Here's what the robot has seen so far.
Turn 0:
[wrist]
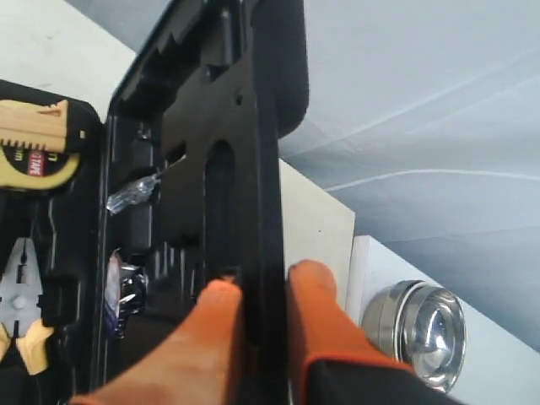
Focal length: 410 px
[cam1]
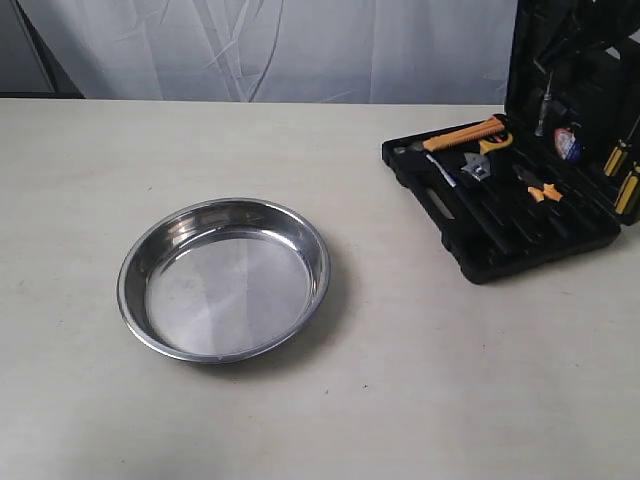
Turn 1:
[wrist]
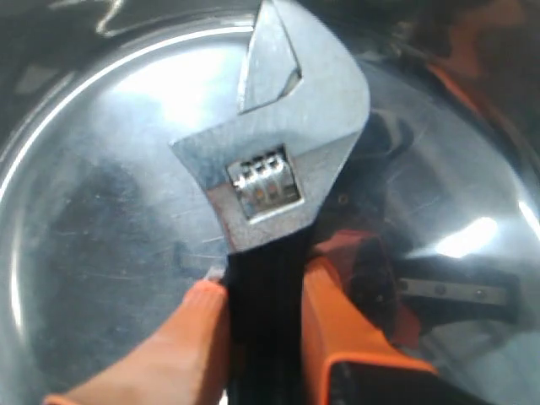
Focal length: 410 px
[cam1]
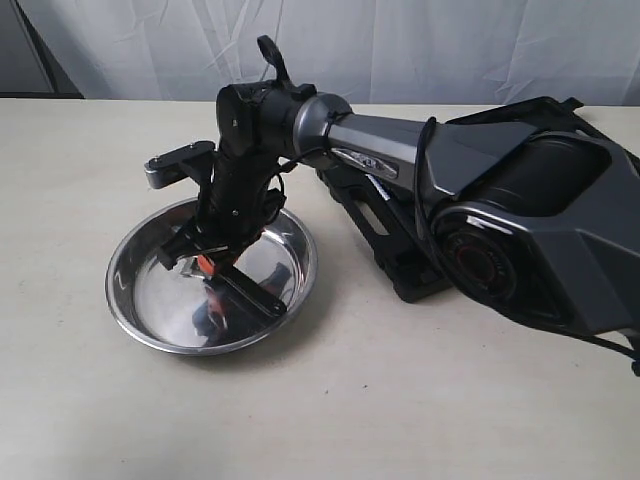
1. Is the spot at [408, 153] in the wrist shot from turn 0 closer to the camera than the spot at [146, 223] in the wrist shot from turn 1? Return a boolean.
false
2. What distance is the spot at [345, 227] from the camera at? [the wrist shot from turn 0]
56.3 cm
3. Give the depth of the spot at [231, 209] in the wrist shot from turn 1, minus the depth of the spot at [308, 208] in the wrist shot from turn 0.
-41.5 cm
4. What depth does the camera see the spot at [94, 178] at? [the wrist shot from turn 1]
13.3 cm
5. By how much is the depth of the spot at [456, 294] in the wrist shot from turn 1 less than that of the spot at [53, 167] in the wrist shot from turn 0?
16.7 cm
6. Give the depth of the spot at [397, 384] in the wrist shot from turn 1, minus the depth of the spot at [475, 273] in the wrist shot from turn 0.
-68.1 cm
